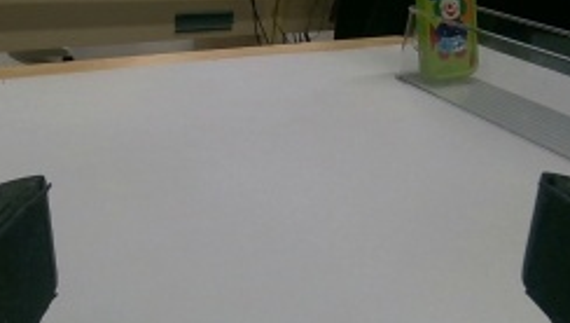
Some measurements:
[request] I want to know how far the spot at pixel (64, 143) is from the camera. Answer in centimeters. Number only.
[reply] 33.3
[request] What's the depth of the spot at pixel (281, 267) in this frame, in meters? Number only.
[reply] 0.252
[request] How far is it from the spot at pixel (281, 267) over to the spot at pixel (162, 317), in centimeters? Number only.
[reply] 6.6
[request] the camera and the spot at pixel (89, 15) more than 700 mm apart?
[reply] Yes.
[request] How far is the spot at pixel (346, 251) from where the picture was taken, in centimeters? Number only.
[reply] 27.1
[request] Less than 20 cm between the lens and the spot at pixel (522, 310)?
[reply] No.
